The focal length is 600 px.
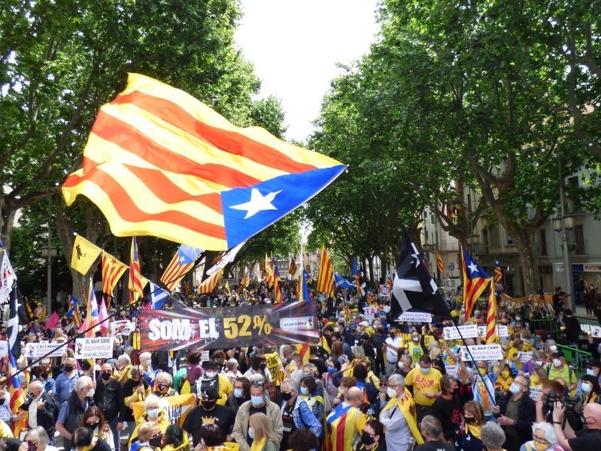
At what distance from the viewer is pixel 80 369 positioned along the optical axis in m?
11.7

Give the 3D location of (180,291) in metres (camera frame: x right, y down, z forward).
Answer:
(-9.17, 5.06, 45.43)

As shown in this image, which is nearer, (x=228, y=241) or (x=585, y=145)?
(x=228, y=241)

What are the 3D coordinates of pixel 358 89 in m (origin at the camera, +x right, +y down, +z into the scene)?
(2.59, -6.03, 26.61)

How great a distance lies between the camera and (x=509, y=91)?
19.4 meters

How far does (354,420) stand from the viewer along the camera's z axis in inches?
267

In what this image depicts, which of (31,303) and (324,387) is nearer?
(324,387)

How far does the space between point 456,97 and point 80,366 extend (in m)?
14.4

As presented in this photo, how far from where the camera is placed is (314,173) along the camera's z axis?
5.70 m

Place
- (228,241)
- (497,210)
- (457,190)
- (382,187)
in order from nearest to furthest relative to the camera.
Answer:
(228,241)
(497,210)
(382,187)
(457,190)

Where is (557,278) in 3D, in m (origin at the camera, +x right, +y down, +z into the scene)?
(16.02, 3.34, 37.62)

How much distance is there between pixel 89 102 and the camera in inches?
881

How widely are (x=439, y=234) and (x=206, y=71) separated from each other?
154 feet

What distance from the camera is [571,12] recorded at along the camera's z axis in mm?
13634

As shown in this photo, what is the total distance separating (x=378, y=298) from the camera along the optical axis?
97.1 ft

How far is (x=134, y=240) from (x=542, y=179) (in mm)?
14787

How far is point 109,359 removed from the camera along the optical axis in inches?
470

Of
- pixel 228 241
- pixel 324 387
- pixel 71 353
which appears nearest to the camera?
pixel 228 241

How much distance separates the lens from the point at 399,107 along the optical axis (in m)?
19.3

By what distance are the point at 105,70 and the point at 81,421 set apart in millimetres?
18511

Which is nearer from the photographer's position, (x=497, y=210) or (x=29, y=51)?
(x=29, y=51)

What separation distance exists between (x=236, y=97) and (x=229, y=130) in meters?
21.8

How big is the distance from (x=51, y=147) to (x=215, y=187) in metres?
17.3
